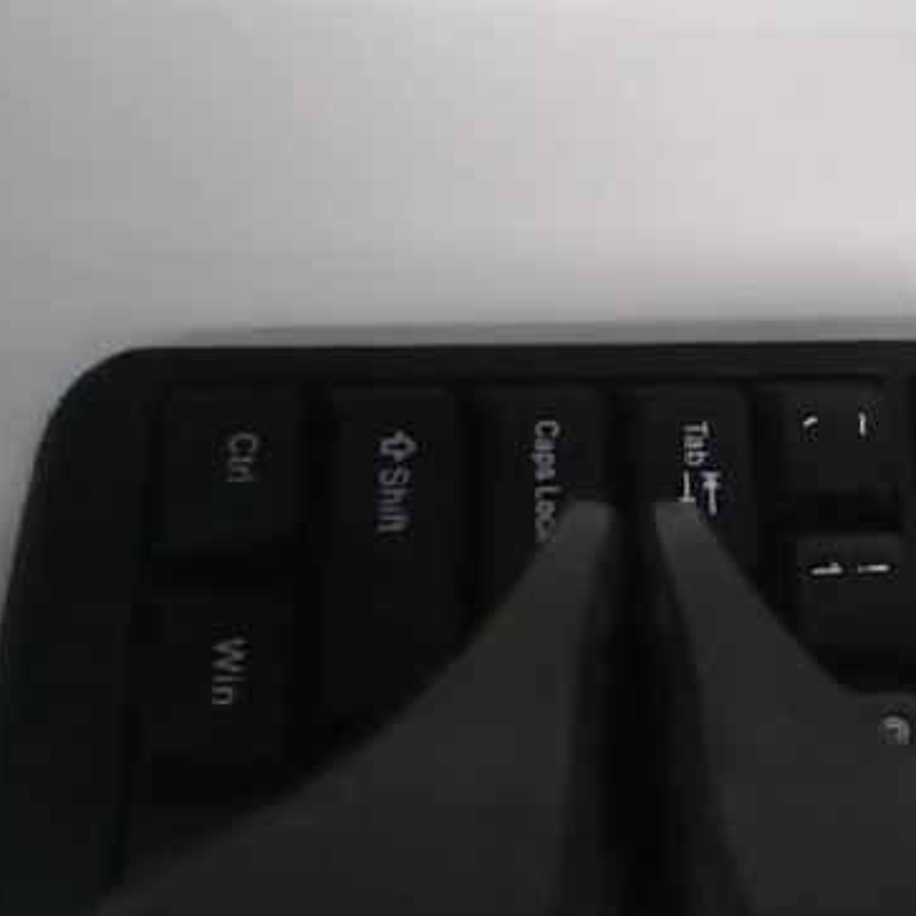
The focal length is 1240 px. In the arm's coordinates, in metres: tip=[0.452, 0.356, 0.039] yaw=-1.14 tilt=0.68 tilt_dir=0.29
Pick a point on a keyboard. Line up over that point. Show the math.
Keyboard: at (271, 536)
Going straight down, the gripper lands at: (573, 676)
Gap right in the image ≈ -0.039 m
Gap up in the image ≈ 0.015 m
Image right, in the arm's axes = (cos(yaw), sin(yaw)) = (cos(-1.14), sin(-1.14)) = (0.418, -0.909)
Image up, in the arm's axes = (-sin(yaw), cos(yaw)) = (0.909, 0.418)
Move = gap right * image right + gap up * image up = -0.039 * (0.418, -0.909) + 0.015 * (0.909, 0.418) = (-0.003, 0.042) m
Goal = tip + move = (0.452, 0.356) + (-0.003, 0.042) = (0.449, 0.398) m
Distance to move = sqrt((-0.003)^2 + 0.042^2) = 0.042 m
Lined up already (within 0.02 m)? 0.042 >= 0.02, so no
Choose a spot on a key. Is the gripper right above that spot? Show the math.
Key: at (394, 611)
Going straight down, the gripper lands at: (573, 676)
Gap right in the image ≈ -0.023 m
Gap up in the image ≈ 0.006 m
Image right, in the arm's axes = (cos(yaw), sin(yaw)) = (cos(-1.14), sin(-1.14)) = (0.418, -0.909)
Image up, in the arm's axes = (-sin(yaw), cos(yaw)) = (0.909, 0.418)
Move = gap right * image right + gap up * image up = -0.023 * (0.418, -0.909) + 0.006 * (0.909, 0.418) = (-0.004, 0.023) m
Goal = tip + move = (0.452, 0.356) + (-0.004, 0.023) = (0.448, 0.379) m
Distance to move = sqrt((-0.004)^2 + 0.023^2) = 0.023 m
Lined up (within 0.02 m)? 0.023 >= 0.02, so no
